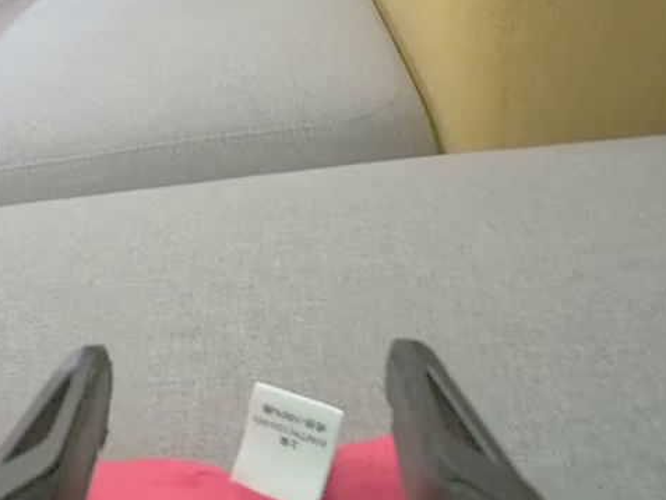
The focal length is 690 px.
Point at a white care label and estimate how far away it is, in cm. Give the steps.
Position in the image: (289, 430)
Endpoints: (269, 497), (302, 397)
Apparent size = √((302 − 269)² + (497 − 397)²) = 105 px
Physical size ≈ 3.1 cm
Depth = focal length × physical size ÷ apparent size = 690 × 3.1 ÷ 105 = 20.4 cm
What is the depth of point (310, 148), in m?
0.620
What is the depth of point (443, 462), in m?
0.084
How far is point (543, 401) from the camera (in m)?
0.258
